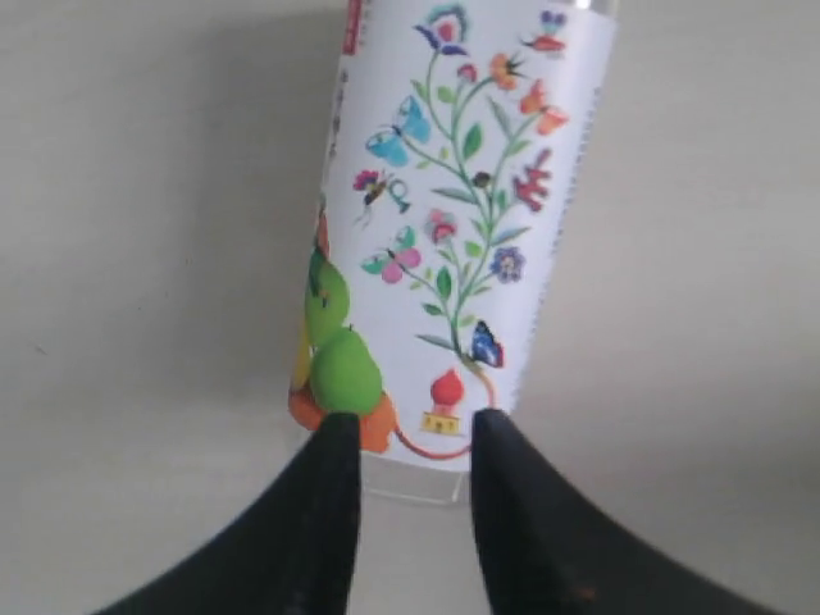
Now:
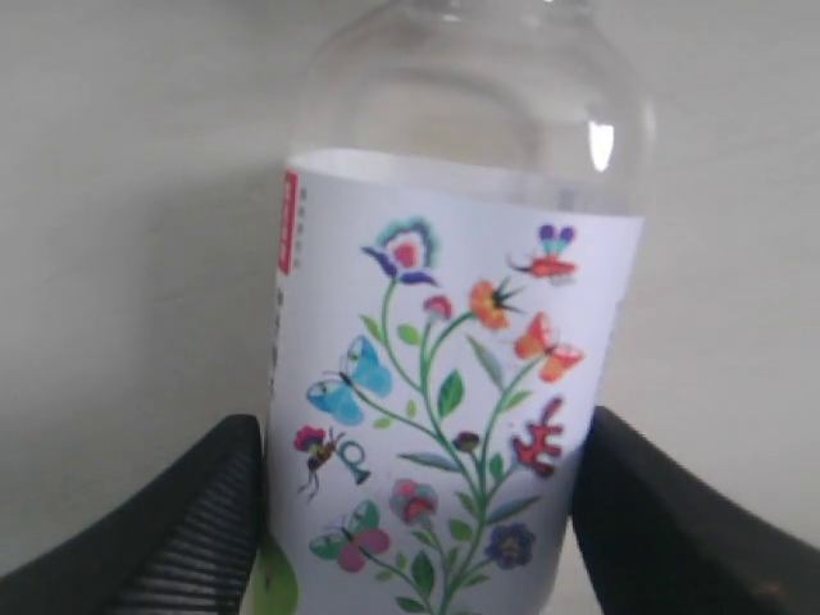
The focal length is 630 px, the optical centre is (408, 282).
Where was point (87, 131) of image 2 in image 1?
out of view
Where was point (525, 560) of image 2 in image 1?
on the gripper
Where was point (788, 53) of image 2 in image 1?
out of view
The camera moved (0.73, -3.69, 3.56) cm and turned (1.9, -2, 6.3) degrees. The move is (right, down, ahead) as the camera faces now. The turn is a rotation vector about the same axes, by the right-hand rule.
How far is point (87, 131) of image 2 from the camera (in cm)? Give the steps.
Same point in image 1: out of view, so can't triangulate
Estimated depth ≈ 17.6 cm
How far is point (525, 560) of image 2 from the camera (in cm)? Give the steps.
Same point in image 1: it moves with the camera, so can't triangulate
Estimated depth ≈ 7.0 cm
